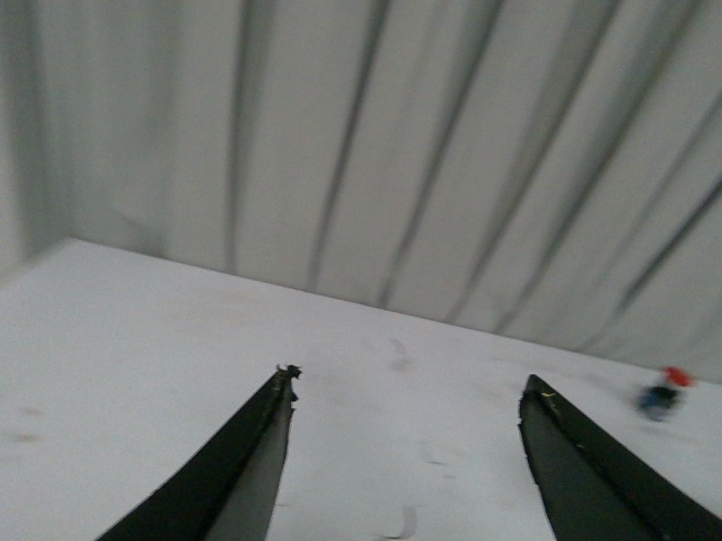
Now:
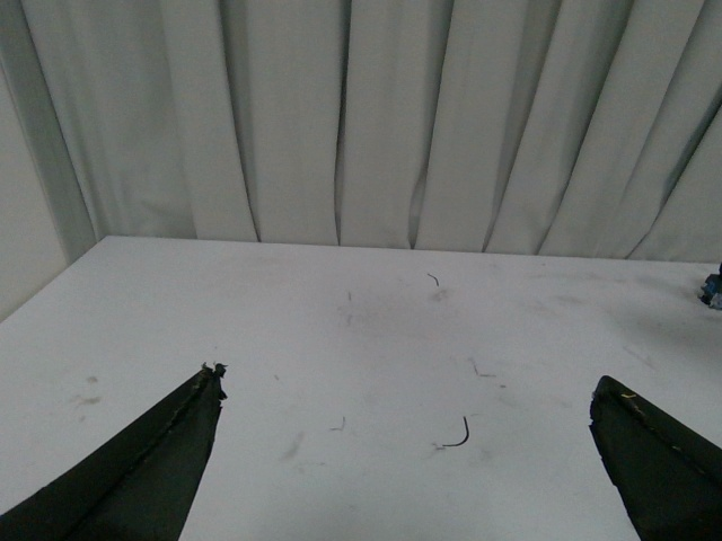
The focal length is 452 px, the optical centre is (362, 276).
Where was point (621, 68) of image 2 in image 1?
[606, 189]
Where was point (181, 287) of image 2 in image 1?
[142, 313]
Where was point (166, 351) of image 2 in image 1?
[116, 386]
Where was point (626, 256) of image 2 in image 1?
[579, 350]
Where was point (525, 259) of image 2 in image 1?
[486, 338]
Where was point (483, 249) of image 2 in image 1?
[448, 321]
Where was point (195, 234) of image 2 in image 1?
[166, 254]
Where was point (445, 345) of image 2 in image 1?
[400, 422]
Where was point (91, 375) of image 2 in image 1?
[30, 405]
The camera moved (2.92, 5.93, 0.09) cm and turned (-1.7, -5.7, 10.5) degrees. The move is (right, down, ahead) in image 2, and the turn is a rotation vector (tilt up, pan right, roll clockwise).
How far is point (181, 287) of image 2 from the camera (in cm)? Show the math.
Same point in image 1: (142, 313)
Lens distortion: small
With the camera's turn undone = (142, 313) rotated by (1.7, 5.7, -10.5) degrees = (204, 332)
Parallax in y = 332 - 287 = 45 px
Pixels from centre = 332 - 276 = 56 px
Depth = (focal length × move down - pixels from centre × move ahead) / parallax = (452 × 5.93 - 56 × 0.09) / 45 = (2680.36 - 5.04) / 45 = 2675.32 / 45 = 59.5 cm
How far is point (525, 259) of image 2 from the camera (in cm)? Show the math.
Same point in image 1: (486, 338)
Lens distortion: small
With the camera's turn undone = (486, 338) rotated by (1.7, 5.7, -10.5) degrees = (544, 298)
Parallax in y = 298 - 259 = 39 px
Pixels from centre = 298 - 276 = 22 px
Depth = (focal length × move down - pixels from centre × move ahead) / parallax = (452 × 5.93 - 22 × 0.09) / 39 = (2680.36 - 1.98) / 39 = 2678.38 / 39 = 68.7 cm
